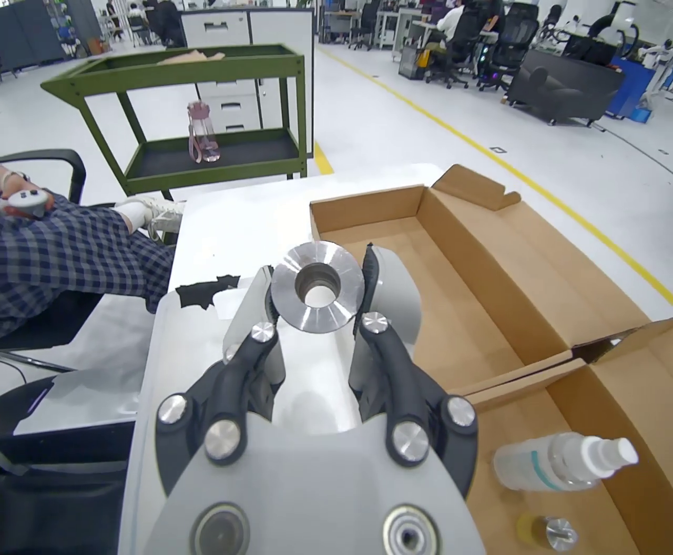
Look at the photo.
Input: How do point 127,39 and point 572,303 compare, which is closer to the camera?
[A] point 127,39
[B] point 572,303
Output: B
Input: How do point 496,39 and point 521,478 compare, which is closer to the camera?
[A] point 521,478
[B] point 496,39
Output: A
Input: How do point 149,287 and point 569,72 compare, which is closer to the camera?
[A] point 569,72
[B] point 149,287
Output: B
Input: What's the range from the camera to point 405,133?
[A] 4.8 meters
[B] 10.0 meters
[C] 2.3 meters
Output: C
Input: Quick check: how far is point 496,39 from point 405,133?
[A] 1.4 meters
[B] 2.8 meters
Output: B
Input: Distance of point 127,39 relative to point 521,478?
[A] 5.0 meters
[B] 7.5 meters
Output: B
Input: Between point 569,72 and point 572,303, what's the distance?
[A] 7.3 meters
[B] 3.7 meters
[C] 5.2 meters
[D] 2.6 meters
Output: B
